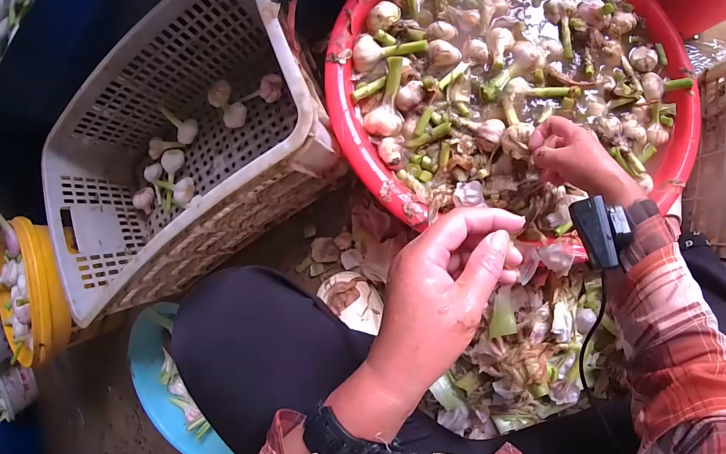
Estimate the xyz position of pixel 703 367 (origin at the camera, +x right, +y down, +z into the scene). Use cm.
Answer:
(24.9, 10.9, 16.8)

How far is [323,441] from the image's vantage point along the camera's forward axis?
0.690ft

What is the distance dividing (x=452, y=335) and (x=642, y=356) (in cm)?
19.3

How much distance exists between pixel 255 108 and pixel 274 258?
30.6 centimetres

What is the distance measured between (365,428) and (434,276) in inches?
4.28

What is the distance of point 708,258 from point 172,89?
993 millimetres

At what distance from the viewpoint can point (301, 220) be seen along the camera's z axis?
26.90 inches

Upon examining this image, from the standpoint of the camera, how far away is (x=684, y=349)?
194mm

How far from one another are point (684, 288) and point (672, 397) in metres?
0.098

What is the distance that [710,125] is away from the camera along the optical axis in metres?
0.421

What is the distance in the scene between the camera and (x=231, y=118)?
2.241 ft

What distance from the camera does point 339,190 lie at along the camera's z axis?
2.174 feet

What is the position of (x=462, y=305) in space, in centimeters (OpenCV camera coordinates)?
(5.8, 4.7, 20.7)

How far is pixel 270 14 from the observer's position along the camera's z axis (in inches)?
14.97

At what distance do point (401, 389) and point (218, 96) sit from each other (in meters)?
0.692

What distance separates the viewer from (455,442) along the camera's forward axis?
0.372m

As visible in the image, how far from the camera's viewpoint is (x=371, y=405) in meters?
0.207

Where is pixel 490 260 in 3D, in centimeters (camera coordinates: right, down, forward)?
(8.1, 2.1, 22.2)
